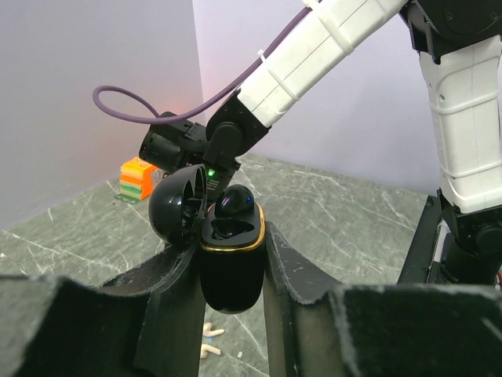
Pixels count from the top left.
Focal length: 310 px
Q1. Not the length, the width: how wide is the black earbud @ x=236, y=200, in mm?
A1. 17

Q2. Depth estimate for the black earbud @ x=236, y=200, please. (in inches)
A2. 4.9

